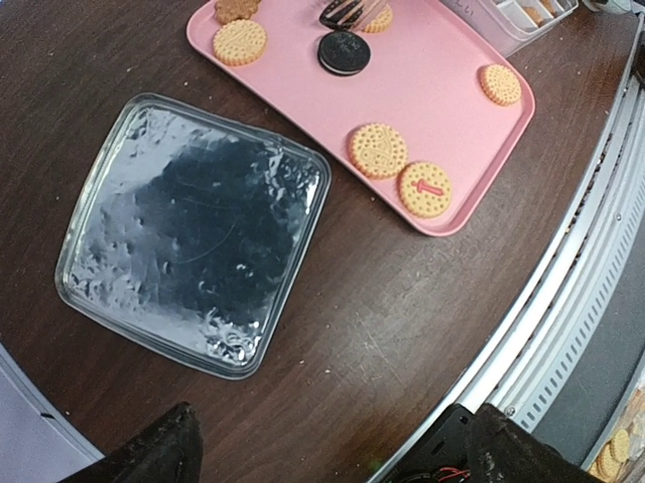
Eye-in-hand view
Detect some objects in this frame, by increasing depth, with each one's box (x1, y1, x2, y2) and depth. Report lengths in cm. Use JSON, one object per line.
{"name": "clear plastic container", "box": [55, 95, 331, 379], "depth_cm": 24.3}
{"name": "round yellow biscuit", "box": [213, 19, 268, 66], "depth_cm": 24.4}
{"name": "clear plastic container", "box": [441, 0, 578, 56], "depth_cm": 25.0}
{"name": "black sandwich cookie", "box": [317, 31, 371, 75], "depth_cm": 25.9}
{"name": "round yellow biscuit", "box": [349, 124, 407, 179], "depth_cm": 26.0}
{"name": "round yellow biscuit", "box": [398, 162, 453, 218], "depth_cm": 26.9}
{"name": "round yellow biscuit", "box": [363, 4, 393, 33], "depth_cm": 27.0}
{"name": "pink tray", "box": [187, 0, 534, 235], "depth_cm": 28.1}
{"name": "round yellow biscuit", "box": [479, 64, 522, 107], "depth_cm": 28.6}
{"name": "silver aluminum rail", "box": [368, 15, 645, 483], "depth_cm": 28.9}

